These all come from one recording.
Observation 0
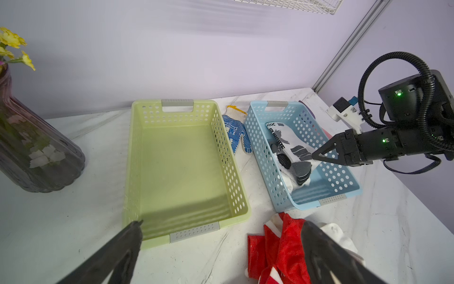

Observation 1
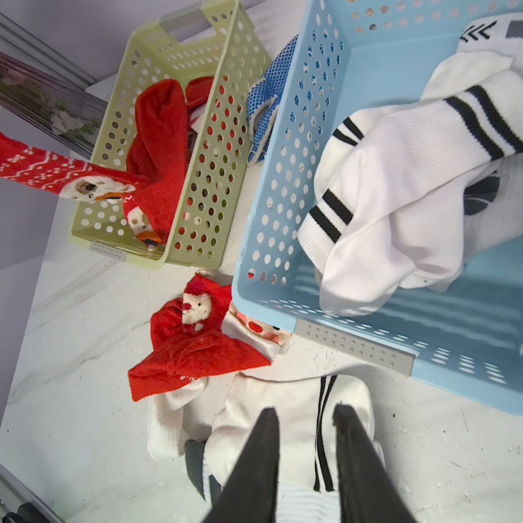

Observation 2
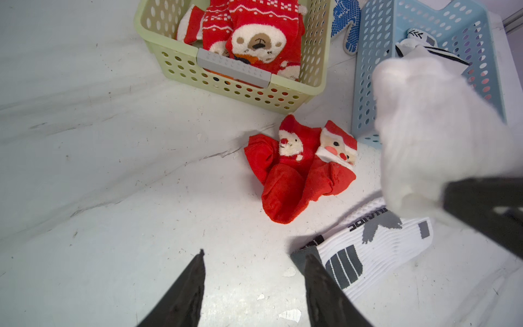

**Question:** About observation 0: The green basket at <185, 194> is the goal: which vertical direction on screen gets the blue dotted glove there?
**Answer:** Down.

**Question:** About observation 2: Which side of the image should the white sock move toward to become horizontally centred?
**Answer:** Left.

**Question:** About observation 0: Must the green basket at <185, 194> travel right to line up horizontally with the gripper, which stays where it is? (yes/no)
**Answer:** Yes.

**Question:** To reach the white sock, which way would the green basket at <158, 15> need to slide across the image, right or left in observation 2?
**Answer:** Right.

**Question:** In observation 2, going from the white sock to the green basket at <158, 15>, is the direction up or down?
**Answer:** Up.

